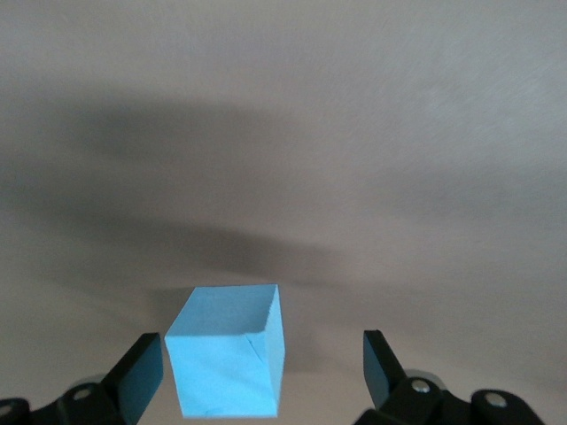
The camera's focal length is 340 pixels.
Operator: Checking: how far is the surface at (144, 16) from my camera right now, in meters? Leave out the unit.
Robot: 0.196
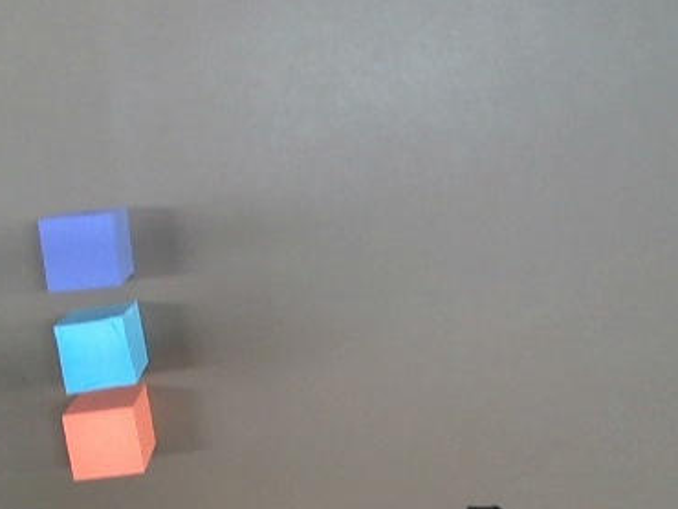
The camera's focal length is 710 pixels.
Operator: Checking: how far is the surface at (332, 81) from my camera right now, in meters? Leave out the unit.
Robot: 0.615
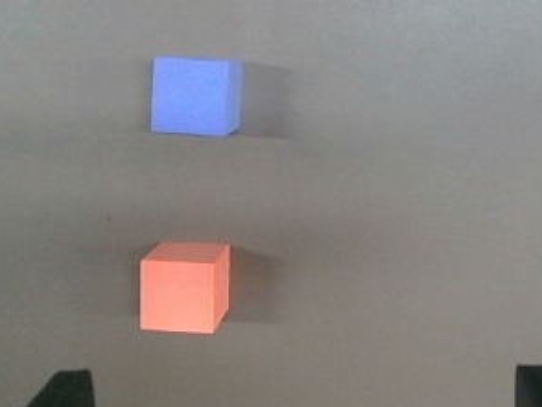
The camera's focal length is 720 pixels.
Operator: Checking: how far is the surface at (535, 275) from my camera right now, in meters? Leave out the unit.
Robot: 0.616
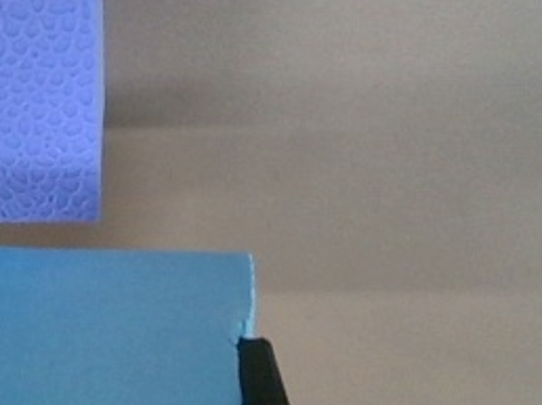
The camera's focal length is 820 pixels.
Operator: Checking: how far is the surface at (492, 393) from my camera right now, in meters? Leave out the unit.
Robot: 0.314
